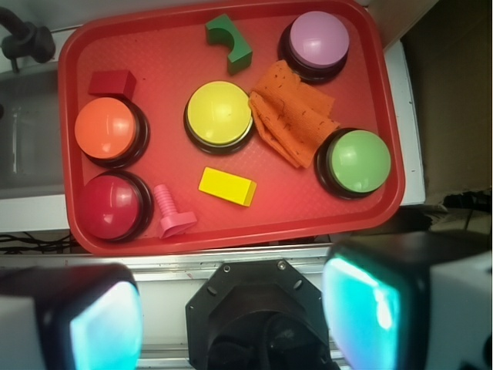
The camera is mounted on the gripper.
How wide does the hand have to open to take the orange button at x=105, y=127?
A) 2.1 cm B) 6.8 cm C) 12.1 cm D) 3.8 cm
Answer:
B
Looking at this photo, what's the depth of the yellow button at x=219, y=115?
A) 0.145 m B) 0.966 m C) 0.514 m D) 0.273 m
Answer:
D
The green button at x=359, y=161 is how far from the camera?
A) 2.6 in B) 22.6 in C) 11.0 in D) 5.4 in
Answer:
C
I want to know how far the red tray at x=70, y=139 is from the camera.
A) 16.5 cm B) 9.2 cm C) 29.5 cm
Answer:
C
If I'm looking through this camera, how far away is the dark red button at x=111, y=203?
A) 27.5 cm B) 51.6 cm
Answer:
A
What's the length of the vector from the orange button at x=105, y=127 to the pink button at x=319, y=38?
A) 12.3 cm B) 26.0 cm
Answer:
B
